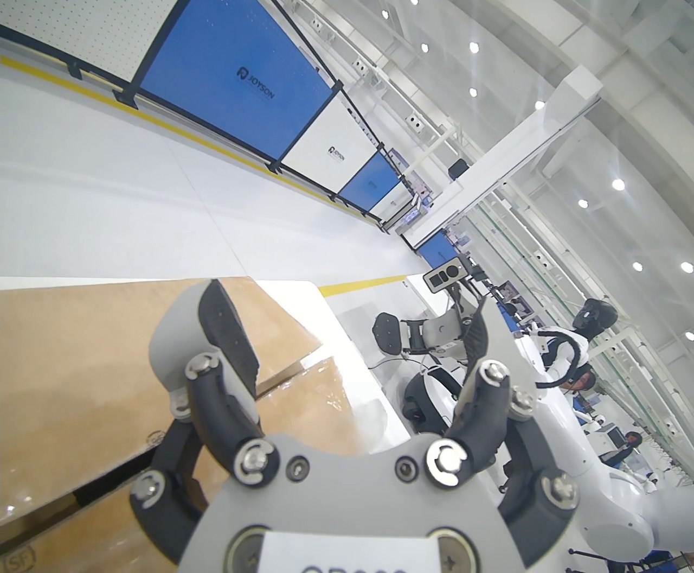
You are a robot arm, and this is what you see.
The 3D distance between the point at (252, 151) and the box at (82, 352) comes to 2.82 meters.
Seen from the camera, the box at (82, 352) lies at a depth of 0.13 meters.
In camera coordinates, the point at (502, 259) has a depth of 6.21 meters.
The 3D distance between the point at (502, 259) and the point at (345, 231) comes to 4.61 meters.
Along the camera's viewing axis, the point at (209, 201) is 1.64 meters out.
